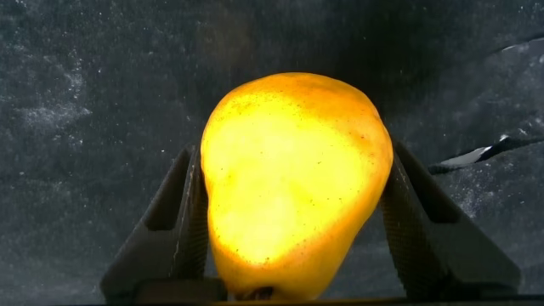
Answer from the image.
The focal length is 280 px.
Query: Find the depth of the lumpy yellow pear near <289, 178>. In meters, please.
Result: 0.071 meters.
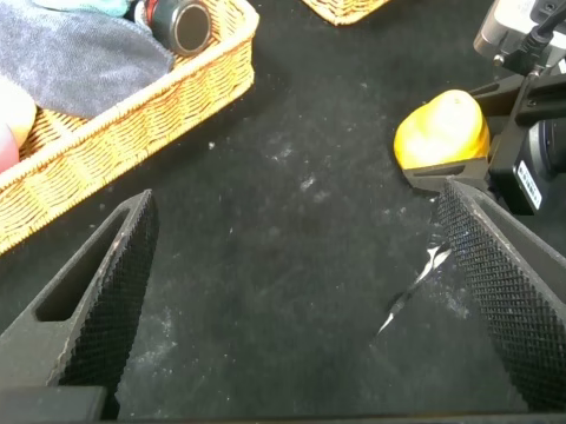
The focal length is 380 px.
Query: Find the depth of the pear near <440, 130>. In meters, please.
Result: 0.279 meters.
